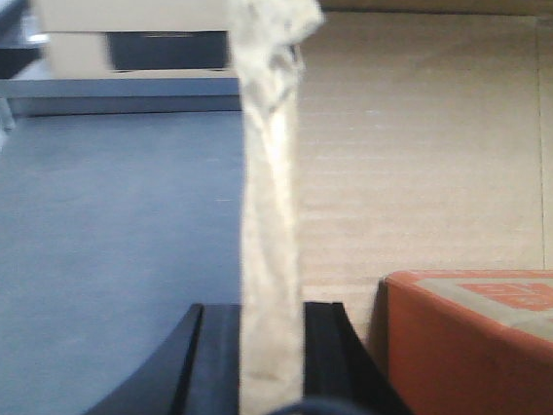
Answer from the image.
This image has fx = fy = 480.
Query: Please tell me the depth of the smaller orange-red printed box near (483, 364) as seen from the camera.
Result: Depth: 0.167 m.
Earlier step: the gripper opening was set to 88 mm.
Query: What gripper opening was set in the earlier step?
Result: 88 mm
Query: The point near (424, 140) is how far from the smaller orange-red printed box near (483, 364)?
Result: approx 0.139 m
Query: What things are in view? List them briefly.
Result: A pale blurry strip, dark gripper parts, a blue-grey surface, a tan cardboard-like surface, an orange-red and cream object, and a cream object with a dark panel.
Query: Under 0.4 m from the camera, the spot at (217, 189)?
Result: No
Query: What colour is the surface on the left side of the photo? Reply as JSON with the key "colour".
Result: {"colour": "blue-grey"}
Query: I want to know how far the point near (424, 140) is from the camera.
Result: That's 0.272 m.
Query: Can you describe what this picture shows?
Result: A close-up view from a gripper shows a blurry pale strip running down the middle, with a blue-grey surface on the left, a tan cardboard-like surface on the right, and part of an orange-red and cream object in the lower right corner.
